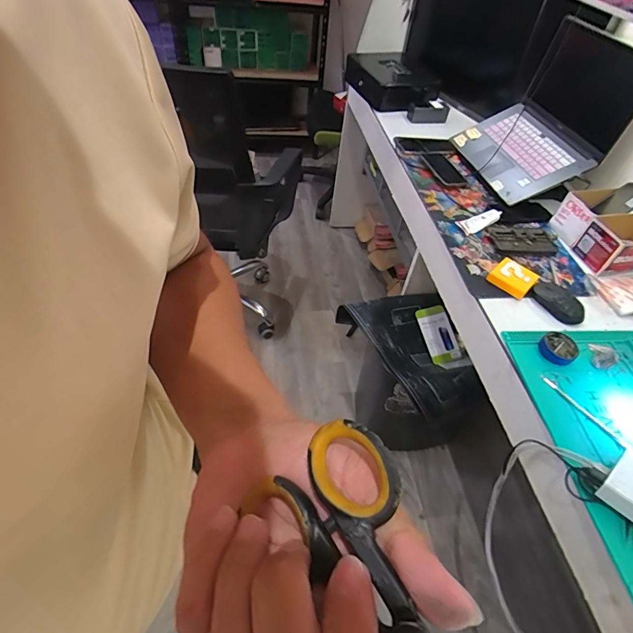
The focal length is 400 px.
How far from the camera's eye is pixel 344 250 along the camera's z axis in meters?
1.986

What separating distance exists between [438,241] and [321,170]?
146.1 centimetres

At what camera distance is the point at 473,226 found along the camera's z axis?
95.3 cm

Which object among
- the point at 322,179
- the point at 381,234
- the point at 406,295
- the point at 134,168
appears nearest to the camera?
the point at 134,168

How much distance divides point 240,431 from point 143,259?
108mm

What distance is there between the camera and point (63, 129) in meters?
0.168

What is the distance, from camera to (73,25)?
6.48 inches

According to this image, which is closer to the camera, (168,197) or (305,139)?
(168,197)

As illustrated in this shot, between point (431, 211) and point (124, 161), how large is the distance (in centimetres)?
90.9

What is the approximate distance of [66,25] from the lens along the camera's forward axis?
0.162 metres

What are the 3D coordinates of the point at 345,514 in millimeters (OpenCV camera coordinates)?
(12, 81, 166)

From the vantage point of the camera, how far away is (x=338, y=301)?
69.86 inches

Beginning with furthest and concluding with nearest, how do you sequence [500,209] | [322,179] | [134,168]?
[322,179] → [500,209] → [134,168]

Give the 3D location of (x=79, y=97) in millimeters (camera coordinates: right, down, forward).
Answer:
(-101, -94, 172)

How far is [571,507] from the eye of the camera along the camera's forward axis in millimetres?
595

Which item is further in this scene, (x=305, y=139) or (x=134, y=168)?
(x=305, y=139)

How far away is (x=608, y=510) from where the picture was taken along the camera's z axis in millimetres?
539

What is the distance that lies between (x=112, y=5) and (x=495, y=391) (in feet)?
2.586

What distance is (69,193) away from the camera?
172 mm

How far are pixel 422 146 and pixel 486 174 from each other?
0.639 feet

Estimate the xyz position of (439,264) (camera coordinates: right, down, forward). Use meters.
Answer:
(0.286, -0.121, 0.941)

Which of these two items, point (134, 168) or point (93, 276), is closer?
point (93, 276)

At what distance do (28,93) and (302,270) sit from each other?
174.8 cm
